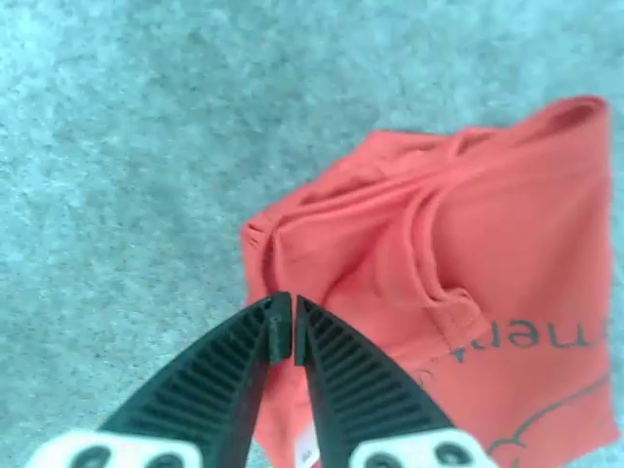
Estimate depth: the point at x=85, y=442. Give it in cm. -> 7.2
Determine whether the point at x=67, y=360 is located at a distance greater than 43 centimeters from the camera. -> No.
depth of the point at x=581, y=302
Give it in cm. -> 16.2
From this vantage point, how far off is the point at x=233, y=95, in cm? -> 15.3
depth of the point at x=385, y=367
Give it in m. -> 0.100
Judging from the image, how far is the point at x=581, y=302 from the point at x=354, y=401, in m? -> 0.115
